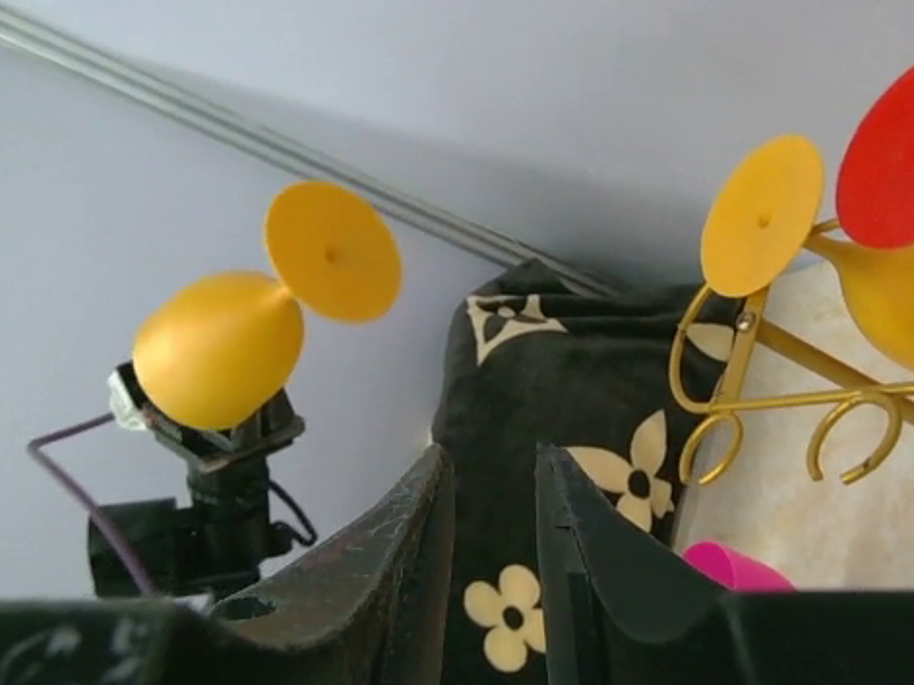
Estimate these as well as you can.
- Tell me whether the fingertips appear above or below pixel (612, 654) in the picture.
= above
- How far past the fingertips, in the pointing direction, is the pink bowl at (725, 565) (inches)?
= 5.9
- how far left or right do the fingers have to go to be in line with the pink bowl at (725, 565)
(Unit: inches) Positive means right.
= 6.0
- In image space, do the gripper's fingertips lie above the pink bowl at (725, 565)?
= yes
